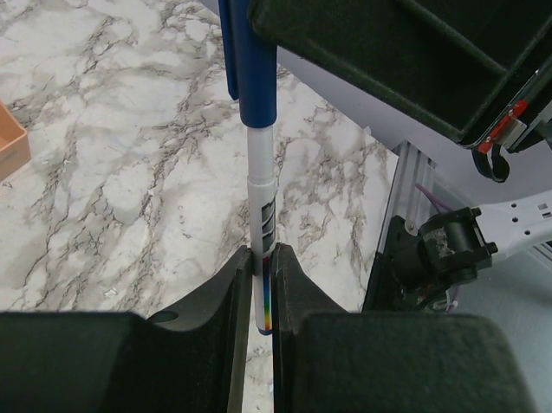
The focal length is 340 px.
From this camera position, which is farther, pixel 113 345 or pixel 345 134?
pixel 345 134

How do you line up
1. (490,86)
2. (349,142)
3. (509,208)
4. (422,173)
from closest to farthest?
1. (490,86)
2. (509,208)
3. (349,142)
4. (422,173)

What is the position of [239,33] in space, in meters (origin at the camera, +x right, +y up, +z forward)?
(-0.009, 0.042, 0.083)

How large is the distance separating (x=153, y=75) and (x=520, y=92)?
0.470 m

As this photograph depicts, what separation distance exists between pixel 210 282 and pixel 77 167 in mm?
336

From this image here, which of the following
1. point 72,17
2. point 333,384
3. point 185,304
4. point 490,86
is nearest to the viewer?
point 333,384

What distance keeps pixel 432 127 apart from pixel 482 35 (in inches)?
1.23

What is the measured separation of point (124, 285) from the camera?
0.334 metres

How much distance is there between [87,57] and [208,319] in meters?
0.483

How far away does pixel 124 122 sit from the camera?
41.9 cm

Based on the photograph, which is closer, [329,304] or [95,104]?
[329,304]

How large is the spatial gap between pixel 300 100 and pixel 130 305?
442mm

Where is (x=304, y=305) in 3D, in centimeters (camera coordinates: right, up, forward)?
(0.7, -2.4, 8.2)

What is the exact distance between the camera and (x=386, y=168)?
636 mm

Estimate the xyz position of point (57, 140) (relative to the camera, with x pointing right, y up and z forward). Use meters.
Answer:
(-0.238, 0.072, 0.370)

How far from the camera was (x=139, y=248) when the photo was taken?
14.06 inches

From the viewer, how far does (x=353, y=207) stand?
54.5 cm

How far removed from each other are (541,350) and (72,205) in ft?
2.551

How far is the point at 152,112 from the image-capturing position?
1.463 ft

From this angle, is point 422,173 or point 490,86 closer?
point 490,86

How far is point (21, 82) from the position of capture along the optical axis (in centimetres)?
38.1

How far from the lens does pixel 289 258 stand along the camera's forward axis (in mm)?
124

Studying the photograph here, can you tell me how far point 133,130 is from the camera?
421 mm
